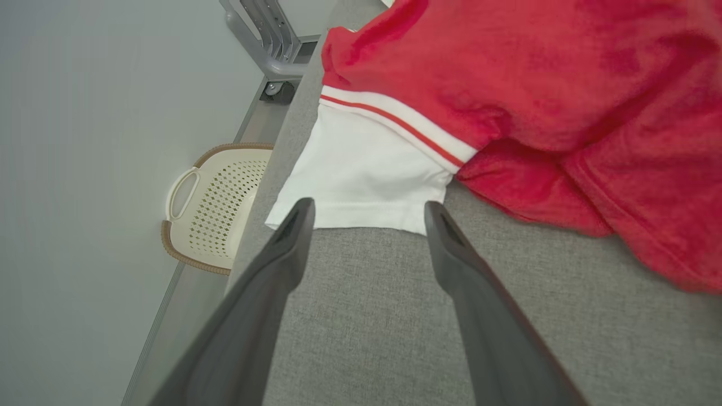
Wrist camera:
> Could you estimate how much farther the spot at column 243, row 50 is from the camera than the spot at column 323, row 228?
around 39.4 cm
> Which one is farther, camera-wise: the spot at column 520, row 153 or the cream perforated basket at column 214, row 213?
the cream perforated basket at column 214, row 213
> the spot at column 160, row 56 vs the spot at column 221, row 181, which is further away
the spot at column 221, row 181
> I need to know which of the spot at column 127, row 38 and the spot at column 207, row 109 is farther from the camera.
the spot at column 207, row 109
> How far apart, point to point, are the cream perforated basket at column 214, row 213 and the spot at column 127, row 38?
around 31.2 cm
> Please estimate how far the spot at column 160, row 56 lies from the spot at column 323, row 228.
around 46.5 cm
